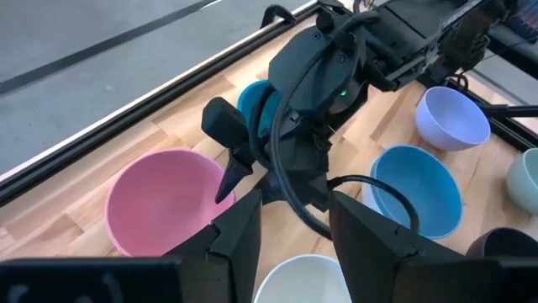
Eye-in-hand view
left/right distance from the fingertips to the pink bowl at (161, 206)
It comes to 16.8 centimetres left.
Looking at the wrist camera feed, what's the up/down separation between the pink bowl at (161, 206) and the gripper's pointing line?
Moving 14.7 centimetres down aligns it.
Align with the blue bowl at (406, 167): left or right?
Hmm, right.
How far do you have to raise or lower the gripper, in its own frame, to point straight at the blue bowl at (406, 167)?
It's 12.6 centimetres down in the gripper's frame.
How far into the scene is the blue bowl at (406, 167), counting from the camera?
Close to 46.8 centimetres.
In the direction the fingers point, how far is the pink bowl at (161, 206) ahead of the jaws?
Close to 24.2 centimetres.
